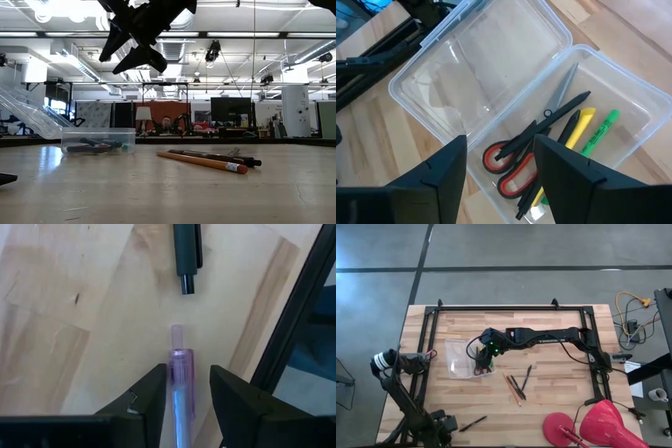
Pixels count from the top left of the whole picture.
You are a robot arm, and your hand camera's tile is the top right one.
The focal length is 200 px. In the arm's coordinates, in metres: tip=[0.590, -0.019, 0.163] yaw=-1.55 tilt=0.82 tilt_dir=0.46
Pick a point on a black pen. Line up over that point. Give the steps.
Black pen: pixel (555, 118)
Going straight down, the gripper lands at: (547, 170)
Error right in the image ~ 0.016 m
Error up in the image ~ 0.062 m
Image right, in the arm's axes = (cos(yaw), sin(yaw)) = (cos(-1.55), sin(-1.55)) = (0.021, -1.000)
Image up, in the arm's axes = (-sin(yaw), cos(yaw)) = (1.000, 0.021)
Move = error right * image right + error up * image up = 0.016 * (0.021, -1.000) + 0.062 * (1.000, 0.021) = (0.062, -0.015) m
Goal = tip + move = (0.590, -0.019) + (0.062, -0.015) = (0.652, -0.034) m
Distance to move = sqrt(0.062**2 + (-0.015)**2) = 0.064 m
Lined up before moving (within 0.02 m)? 0.064 >= 0.02, so no
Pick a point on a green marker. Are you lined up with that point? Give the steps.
Green marker: pixel (598, 130)
Going straight down, the gripper lands at: (547, 170)
Error right in the image ~ 0.063 m
Error up in the image ~ 0.043 m
Image right, in the arm's axes = (cos(yaw), sin(yaw)) = (cos(-1.55), sin(-1.55)) = (0.021, -1.000)
Image up, in the arm's axes = (-sin(yaw), cos(yaw)) = (1.000, 0.021)
Move = error right * image right + error up * image up = 0.063 * (0.021, -1.000) + 0.043 * (1.000, 0.021) = (0.044, -0.062) m
Goal = tip + move = (0.590, -0.019) + (0.044, -0.062) = (0.634, -0.081) m
Distance to move = sqrt(0.044**2 + (-0.062)**2) = 0.076 m
Lined up (within 0.02 m)? 0.076 >= 0.02, so no
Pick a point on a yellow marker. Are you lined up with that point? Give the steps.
Yellow marker: pixel (577, 127)
Going straight down, the gripper lands at: (547, 170)
Error right in the image ~ 0.040 m
Error up in the image ~ 0.048 m
Image right, in the arm's axes = (cos(yaw), sin(yaw)) = (cos(-1.55), sin(-1.55)) = (0.021, -1.000)
Image up, in the arm's axes = (-sin(yaw), cos(yaw)) = (1.000, 0.021)
Move = error right * image right + error up * image up = 0.040 * (0.021, -1.000) + 0.048 * (1.000, 0.021) = (0.049, -0.039) m
Goal = tip + move = (0.590, -0.019) + (0.049, -0.039) = (0.639, -0.058) m
Distance to move = sqrt(0.049**2 + (-0.039)**2) = 0.063 m
Lined up (within 0.02 m)? 0.063 >= 0.02, so no
